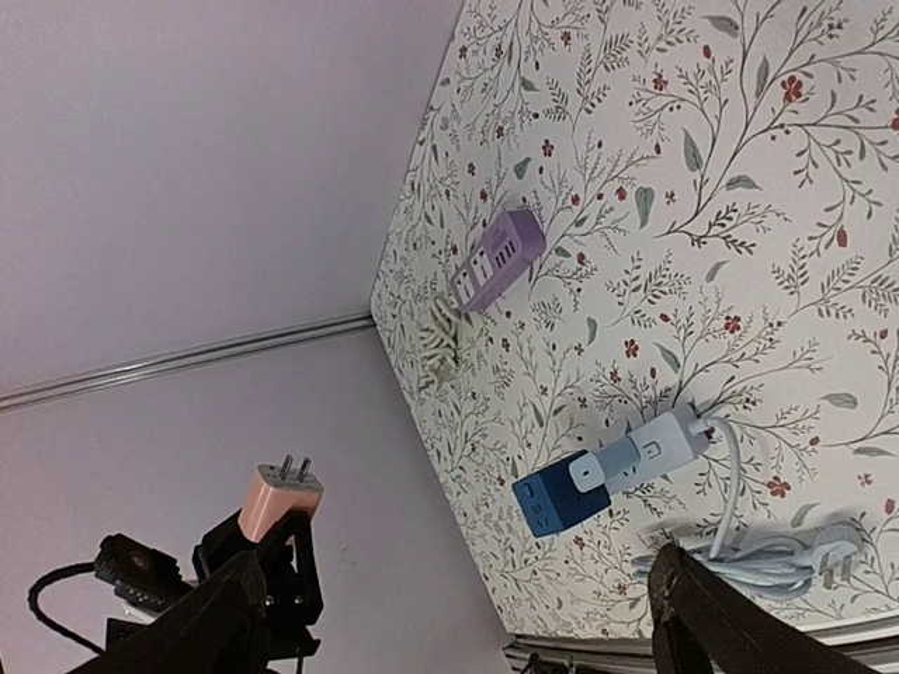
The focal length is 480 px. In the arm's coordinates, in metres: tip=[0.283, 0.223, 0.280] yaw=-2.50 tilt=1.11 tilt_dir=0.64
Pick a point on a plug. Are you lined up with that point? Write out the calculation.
Plug: at (283, 490)
Spot straight below the gripper: (871, 328)
Error right in the image ~ -0.161 m
Error up in the image ~ -0.099 m
Image right, in the arm's axes = (cos(yaw), sin(yaw)) = (cos(-2.50), sin(-2.50)) = (-0.801, -0.598)
Image up, in the arm's axes = (-sin(yaw), cos(yaw)) = (0.598, -0.801)
Move = error right * image right + error up * image up = -0.161 * (-0.801, -0.598) + (-0.099) * (0.598, -0.801) = (0.070, 0.176) m
Goal = tip + move = (0.283, 0.223) + (0.070, 0.176) = (0.353, 0.399) m
Length of the move = sqrt(0.070**2 + 0.176**2) = 0.189 m
Lined up (within 0.02 m)? 0.189 >= 0.02, so no
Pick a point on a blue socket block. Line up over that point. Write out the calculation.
Blue socket block: at (554, 506)
Spot straight below the gripper: (871, 328)
Error right in the image ~ -0.165 m
Error up in the image ~ -0.210 m
Image right, in the arm's axes = (cos(yaw), sin(yaw)) = (cos(-2.50), sin(-2.50)) = (-0.801, -0.598)
Image up, in the arm's axes = (-sin(yaw), cos(yaw)) = (0.598, -0.801)
Move = error right * image right + error up * image up = -0.165 * (-0.801, -0.598) + (-0.210) * (0.598, -0.801) = (0.007, 0.267) m
Goal = tip + move = (0.283, 0.223) + (0.007, 0.267) = (0.290, 0.490) m
Length of the move = sqrt(0.007**2 + 0.267**2) = 0.267 m
Lined up before moving (within 0.02 m)? 0.267 >= 0.02, so no
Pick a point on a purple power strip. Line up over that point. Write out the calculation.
Purple power strip: at (513, 242)
Spot straight below the gripper: (871, 328)
Error right in the image ~ -0.322 m
Error up in the image ~ -0.025 m (measured parallel to the ground, though from here the point appears above the landing spot)
Image right, in the arm's axes = (cos(yaw), sin(yaw)) = (cos(-2.50), sin(-2.50)) = (-0.801, -0.598)
Image up, in the arm's axes = (-sin(yaw), cos(yaw)) = (0.598, -0.801)
Move = error right * image right + error up * image up = -0.322 * (-0.801, -0.598) + (-0.025) * (0.598, -0.801) = (0.243, 0.213) m
Goal = tip + move = (0.283, 0.223) + (0.243, 0.213) = (0.526, 0.436) m
Length of the move = sqrt(0.243**2 + 0.213**2) = 0.323 m
Lined up before moving (within 0.02 m)? 0.323 >= 0.02, so no
